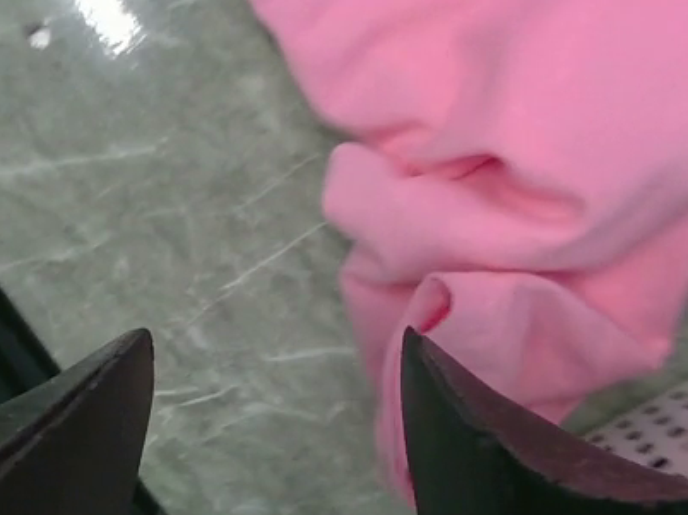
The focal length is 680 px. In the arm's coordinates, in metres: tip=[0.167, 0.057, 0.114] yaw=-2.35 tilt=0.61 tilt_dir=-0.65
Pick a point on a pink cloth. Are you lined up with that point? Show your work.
Pink cloth: at (570, 53)
Where the gripper would land if it went straight down: (313, 232)
Gap right in the picture ≈ 0.073 m
Gap up in the picture ≈ 0.064 m
Picture right, in the arm's axes = (cos(yaw), sin(yaw)) = (cos(-2.35), sin(-2.35)) = (-0.703, -0.711)
Picture up, in the arm's axes = (-sin(yaw), cos(yaw)) = (0.711, -0.703)
Move = gap right × picture right + gap up × picture up = 0.073 × (-0.703, -0.711) + 0.064 × (0.711, -0.703) = (-0.006, -0.097) m
Target = tip + move = (0.167, 0.057) + (-0.006, -0.097) = (0.161, -0.040) m
Distance to move = √((-0.006)² + (-0.097)²) = 0.097 m
Lined up (within 0.02 m)? 0.097 ≥ 0.02, so no
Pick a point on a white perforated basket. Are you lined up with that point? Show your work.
White perforated basket: at (685, 433)
Where the gripper would land if it went straight down: (313, 232)
Gap right in the picture ≈ 0.128 m
Gap up in the picture ≈ -0.057 m
Picture right, in the arm's axes = (cos(yaw), sin(yaw)) = (cos(-2.35), sin(-2.35)) = (-0.703, -0.711)
Picture up, in the arm's axes = (-sin(yaw), cos(yaw)) = (0.711, -0.703)
Move = gap right × picture right + gap up × picture up = 0.128 × (-0.703, -0.711) + (-0.057) × (0.711, -0.703) = (-0.131, -0.051) m
Target = tip + move = (0.167, 0.057) + (-0.131, -0.051) = (0.036, 0.006) m
Distance to move = √((-0.131)² + (-0.051)²) = 0.141 m
Lined up (within 0.02 m)? 0.141 ≥ 0.02, so no
